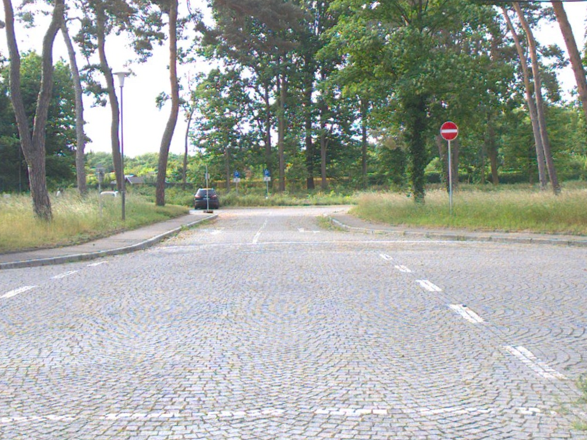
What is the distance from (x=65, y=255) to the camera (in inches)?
872

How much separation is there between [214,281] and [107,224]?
17619 millimetres

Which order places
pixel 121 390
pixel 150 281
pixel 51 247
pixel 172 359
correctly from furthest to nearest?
pixel 51 247
pixel 150 281
pixel 172 359
pixel 121 390

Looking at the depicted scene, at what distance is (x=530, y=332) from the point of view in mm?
9630

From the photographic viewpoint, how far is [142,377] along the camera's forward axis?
24.9ft

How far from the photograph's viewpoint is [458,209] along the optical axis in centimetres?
3087

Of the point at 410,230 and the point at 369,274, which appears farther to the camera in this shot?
the point at 410,230

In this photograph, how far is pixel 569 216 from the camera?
26.9 meters

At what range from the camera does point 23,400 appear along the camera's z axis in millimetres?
7003

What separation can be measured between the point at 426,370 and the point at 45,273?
1163cm

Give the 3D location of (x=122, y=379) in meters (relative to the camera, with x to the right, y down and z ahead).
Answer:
(-1.35, 1.20, 7.51)

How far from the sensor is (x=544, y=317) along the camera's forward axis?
1064cm

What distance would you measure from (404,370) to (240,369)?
1.35m

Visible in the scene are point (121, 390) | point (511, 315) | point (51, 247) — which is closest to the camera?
point (121, 390)

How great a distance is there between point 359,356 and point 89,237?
1992 cm

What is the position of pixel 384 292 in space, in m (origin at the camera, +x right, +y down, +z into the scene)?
(1.25, 0.96, 13.11)

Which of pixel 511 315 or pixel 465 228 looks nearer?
pixel 511 315

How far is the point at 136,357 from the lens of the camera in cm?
852

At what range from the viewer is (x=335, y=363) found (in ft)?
26.5

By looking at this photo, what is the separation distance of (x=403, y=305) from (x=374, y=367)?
12.4 feet

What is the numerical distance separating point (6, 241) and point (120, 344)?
639 inches

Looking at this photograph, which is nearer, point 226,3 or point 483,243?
point 483,243

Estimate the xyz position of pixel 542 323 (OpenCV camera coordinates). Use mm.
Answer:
(2662, 1054, 10141)
